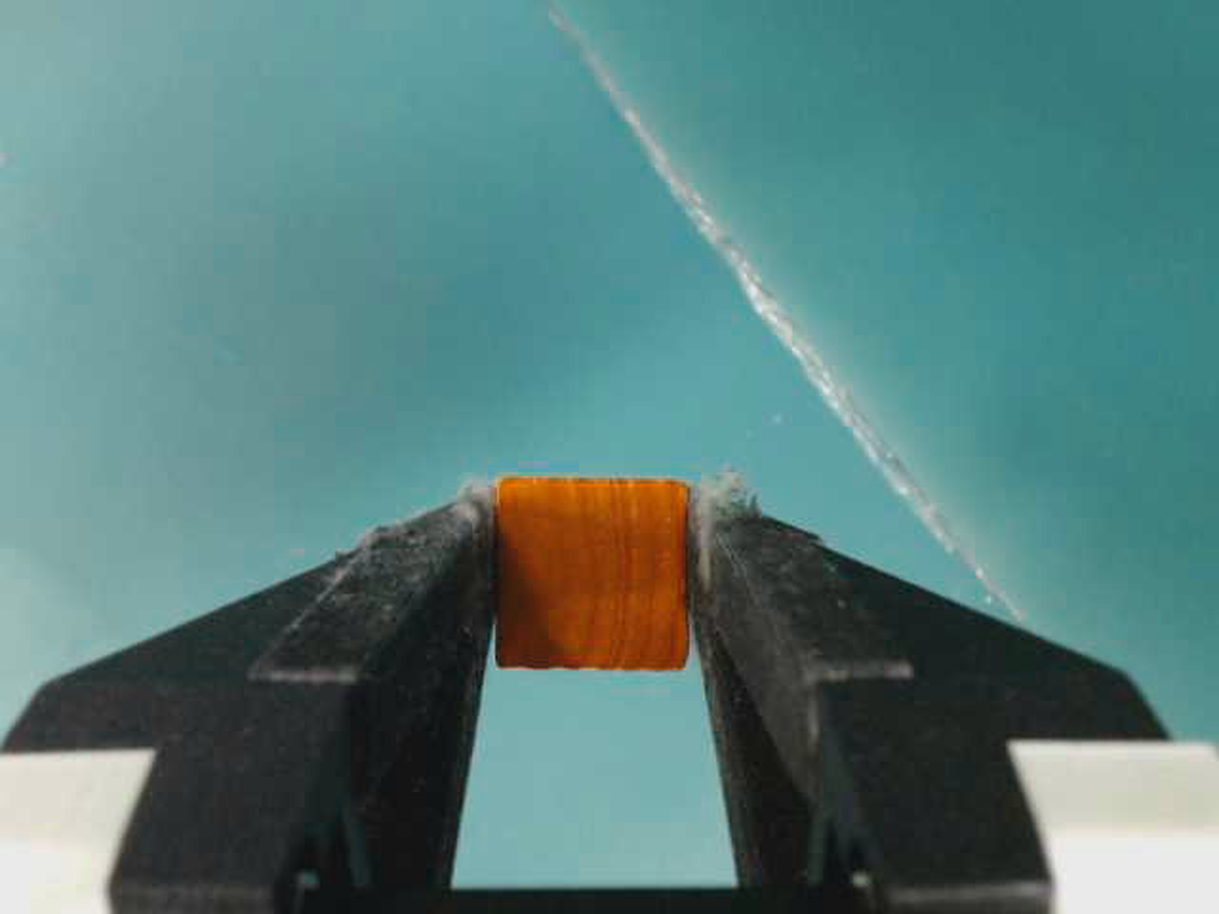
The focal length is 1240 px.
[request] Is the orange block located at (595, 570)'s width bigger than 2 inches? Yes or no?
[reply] no
